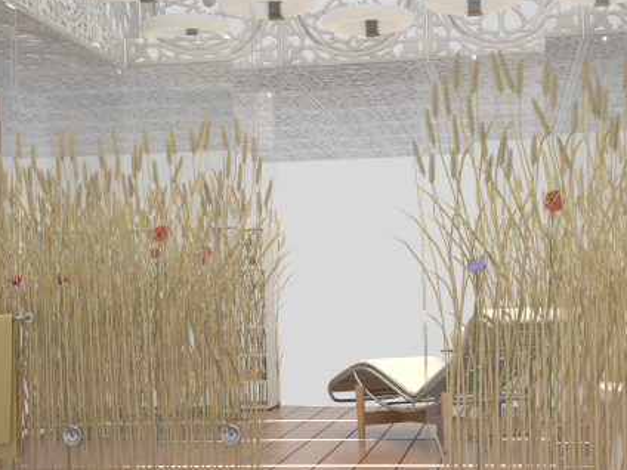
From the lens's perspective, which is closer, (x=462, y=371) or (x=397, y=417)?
(x=462, y=371)

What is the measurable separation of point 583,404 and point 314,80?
7.48 m

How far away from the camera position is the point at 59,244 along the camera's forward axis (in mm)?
5924

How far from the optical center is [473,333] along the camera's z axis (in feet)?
14.4

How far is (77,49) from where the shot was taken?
5.95 metres

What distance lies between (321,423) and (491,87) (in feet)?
17.2

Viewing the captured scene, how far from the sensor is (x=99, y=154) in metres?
5.91

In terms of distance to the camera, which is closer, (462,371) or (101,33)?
(462,371)

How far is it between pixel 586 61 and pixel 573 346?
3.10ft

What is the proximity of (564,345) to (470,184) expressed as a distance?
0.62m

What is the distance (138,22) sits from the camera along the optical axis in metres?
5.91

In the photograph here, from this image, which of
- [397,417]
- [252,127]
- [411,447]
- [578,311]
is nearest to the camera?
[578,311]

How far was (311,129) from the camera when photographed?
1490cm

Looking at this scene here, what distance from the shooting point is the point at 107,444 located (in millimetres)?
5853

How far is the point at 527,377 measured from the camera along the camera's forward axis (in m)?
4.36

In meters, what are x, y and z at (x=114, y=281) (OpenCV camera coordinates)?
(-0.90, 0.21, 5.88)

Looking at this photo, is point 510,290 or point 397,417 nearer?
point 510,290

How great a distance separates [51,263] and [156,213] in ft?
1.77

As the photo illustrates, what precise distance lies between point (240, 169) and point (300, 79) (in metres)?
5.70

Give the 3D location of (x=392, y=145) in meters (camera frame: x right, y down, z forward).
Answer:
(1.01, -1.14, 16.81)

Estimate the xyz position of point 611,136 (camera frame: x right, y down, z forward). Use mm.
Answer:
(981, -324, 4356)

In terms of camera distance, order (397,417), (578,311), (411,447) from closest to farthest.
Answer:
1. (578,311)
2. (411,447)
3. (397,417)

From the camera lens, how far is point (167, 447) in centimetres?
581
